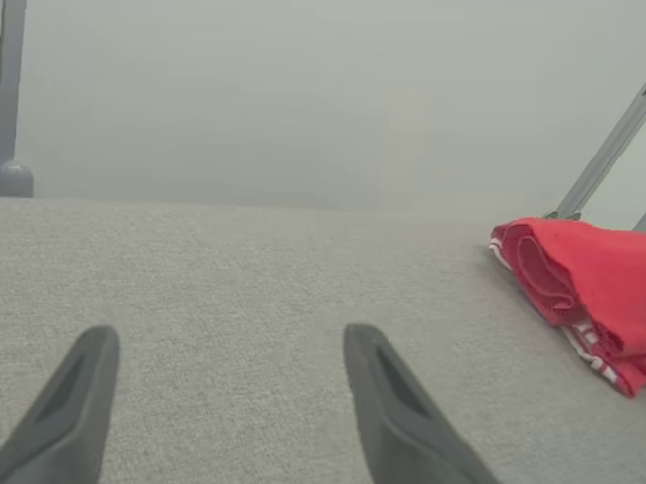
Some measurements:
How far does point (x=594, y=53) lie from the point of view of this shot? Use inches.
36.3 inches.
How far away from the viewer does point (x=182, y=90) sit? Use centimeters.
62.9 centimeters.
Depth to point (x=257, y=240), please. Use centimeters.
38.2 centimeters.
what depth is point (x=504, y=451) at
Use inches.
11.3 inches.
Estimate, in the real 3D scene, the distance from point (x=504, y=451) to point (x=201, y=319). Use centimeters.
16.0 centimeters.
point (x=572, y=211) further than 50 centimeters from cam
Yes.
